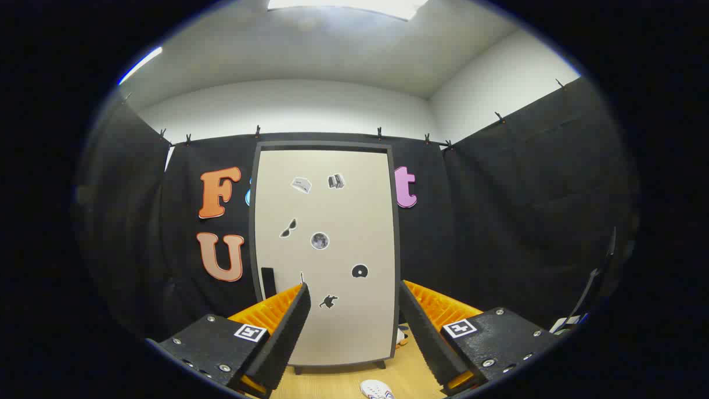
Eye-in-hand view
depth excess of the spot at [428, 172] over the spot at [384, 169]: 67.9 centimeters
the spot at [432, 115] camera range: 191.6 centimeters
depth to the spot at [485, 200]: 93.6 centimeters
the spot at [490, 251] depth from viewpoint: 85.4 centimeters
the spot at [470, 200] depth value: 104.8 centimeters
